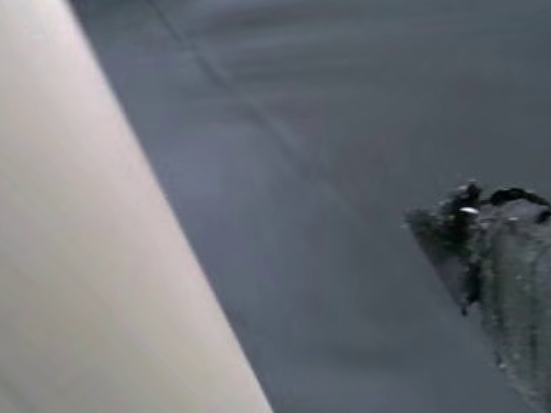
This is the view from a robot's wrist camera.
distance from camera to pixel (547, 312) in centimeters? Roughly 7.7 cm.
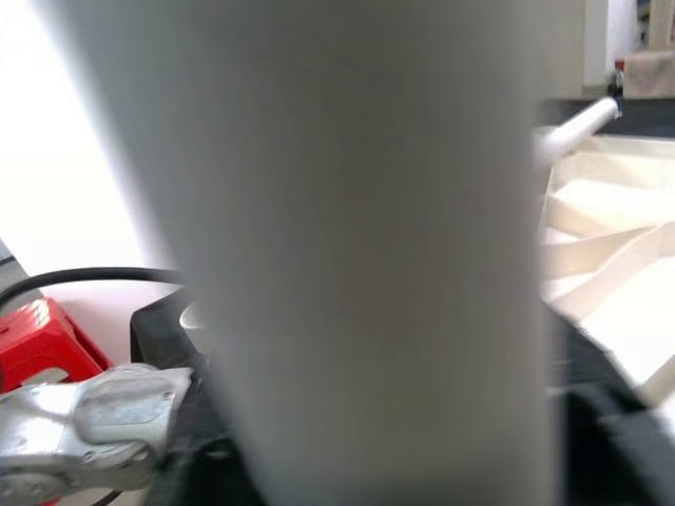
distance from camera to pixel (78, 80) in centimeters? Roughly 4.6 cm.
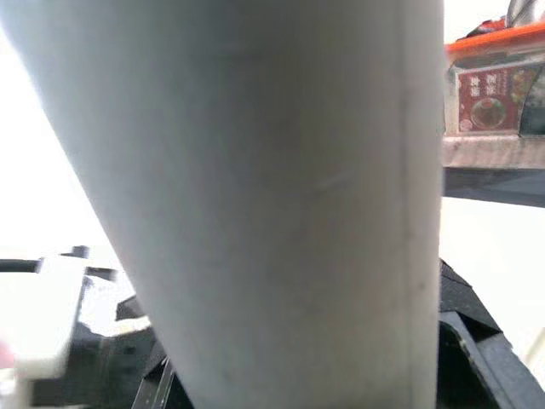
distance from camera to the held leg at (281, 196) in centimeters? Roughly 4.5 cm.
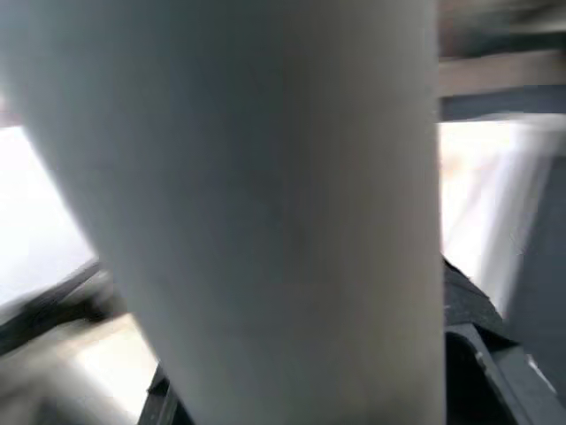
distance from camera to the upright white plastic tube at (265, 194) in centimeters? Roughly 4.5 cm.
